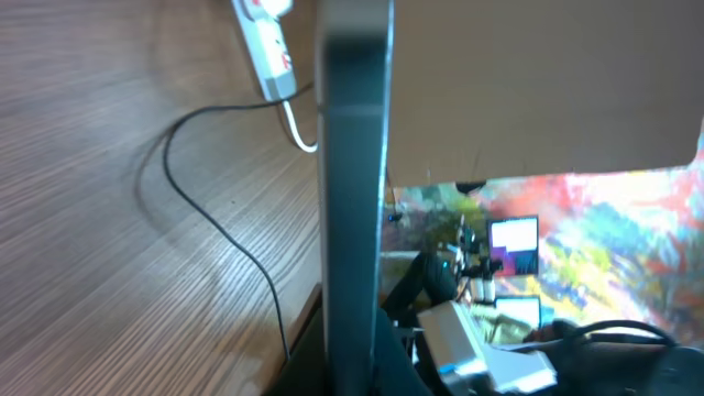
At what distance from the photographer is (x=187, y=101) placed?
14.37 inches

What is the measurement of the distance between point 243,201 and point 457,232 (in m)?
2.240

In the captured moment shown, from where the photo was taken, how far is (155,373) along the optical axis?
321mm

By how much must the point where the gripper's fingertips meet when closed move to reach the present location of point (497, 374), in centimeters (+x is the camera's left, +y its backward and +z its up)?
(-7.7, -9.0, -5.8)

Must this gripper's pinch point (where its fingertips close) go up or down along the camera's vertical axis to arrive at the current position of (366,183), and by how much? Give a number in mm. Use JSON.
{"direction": "up", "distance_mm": 36}

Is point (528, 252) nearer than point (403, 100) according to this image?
No

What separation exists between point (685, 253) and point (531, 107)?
2.248 meters

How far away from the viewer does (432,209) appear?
8.263ft

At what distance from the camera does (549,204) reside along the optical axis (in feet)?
7.580

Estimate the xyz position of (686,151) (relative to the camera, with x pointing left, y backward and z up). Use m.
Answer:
(-0.674, -0.712, 0.096)

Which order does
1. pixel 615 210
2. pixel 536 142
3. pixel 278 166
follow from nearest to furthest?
pixel 278 166 → pixel 536 142 → pixel 615 210

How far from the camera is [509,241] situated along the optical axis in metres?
2.402

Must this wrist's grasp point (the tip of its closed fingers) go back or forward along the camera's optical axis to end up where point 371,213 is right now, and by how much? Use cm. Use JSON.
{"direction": "back", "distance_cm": 4.3}

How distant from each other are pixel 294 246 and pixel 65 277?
308 millimetres

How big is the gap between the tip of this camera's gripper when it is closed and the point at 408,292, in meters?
2.023

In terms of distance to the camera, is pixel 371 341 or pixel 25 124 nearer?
pixel 371 341

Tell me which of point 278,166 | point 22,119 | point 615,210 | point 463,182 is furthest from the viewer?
point 615,210

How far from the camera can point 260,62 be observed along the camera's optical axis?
46.2 cm

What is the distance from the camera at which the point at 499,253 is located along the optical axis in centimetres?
244.3

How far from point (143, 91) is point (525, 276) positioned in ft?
8.694

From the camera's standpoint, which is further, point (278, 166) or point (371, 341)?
point (278, 166)

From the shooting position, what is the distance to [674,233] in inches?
84.63

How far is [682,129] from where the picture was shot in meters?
0.695

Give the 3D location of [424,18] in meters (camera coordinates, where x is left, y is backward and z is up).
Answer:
(-0.151, -0.752, 0.383)

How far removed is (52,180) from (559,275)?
281.8 centimetres

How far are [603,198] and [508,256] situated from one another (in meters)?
0.675

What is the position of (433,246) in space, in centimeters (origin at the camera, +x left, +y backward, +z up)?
(-57.5, -252.7, -34.1)
